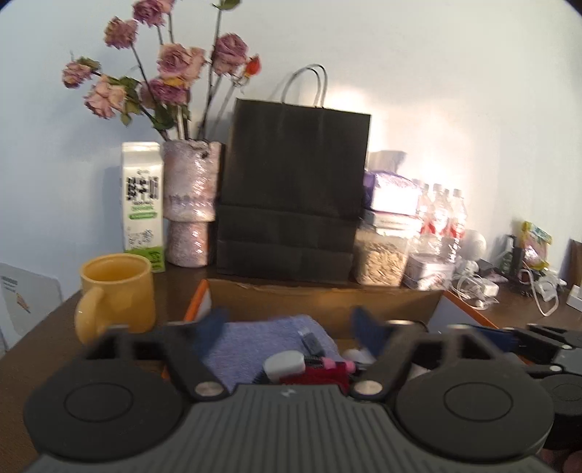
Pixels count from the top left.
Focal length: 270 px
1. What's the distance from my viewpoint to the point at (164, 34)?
0.454m.
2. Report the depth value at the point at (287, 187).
0.473m.
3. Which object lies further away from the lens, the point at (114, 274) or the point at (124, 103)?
The point at (124, 103).
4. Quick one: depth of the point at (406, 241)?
0.499m.
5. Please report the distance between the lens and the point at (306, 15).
0.466m.
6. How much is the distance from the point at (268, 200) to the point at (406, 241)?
0.276m.
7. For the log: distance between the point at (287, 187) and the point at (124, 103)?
0.330m.
